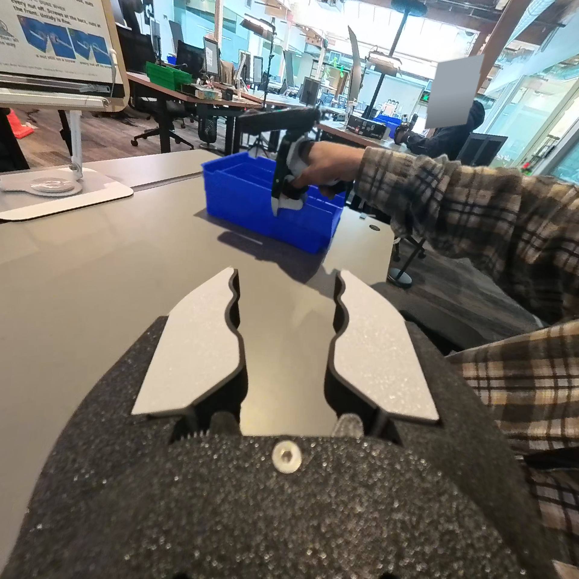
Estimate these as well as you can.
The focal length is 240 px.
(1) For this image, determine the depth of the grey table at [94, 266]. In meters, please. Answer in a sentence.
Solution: The distance between the lens and the grey table at [94, 266] is 0.352 meters.
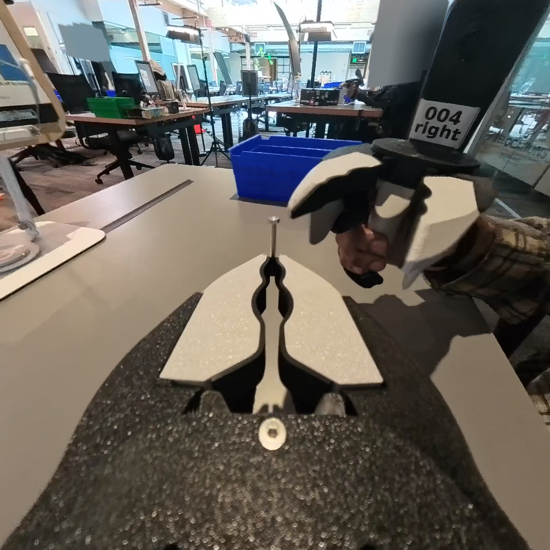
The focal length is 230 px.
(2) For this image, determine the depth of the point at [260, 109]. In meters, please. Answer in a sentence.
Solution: The distance between the lens and the point at [260, 109] is 4.847 meters.
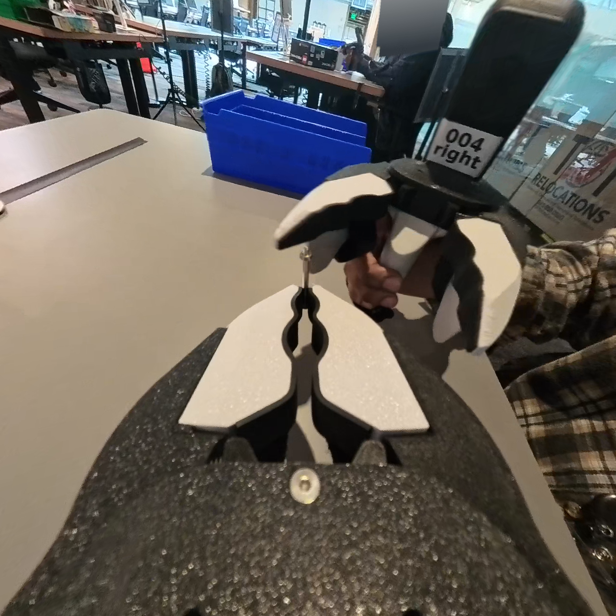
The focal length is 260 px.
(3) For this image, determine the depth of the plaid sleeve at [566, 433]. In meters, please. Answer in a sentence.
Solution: The distance between the lens and the plaid sleeve at [566, 433] is 0.265 meters.
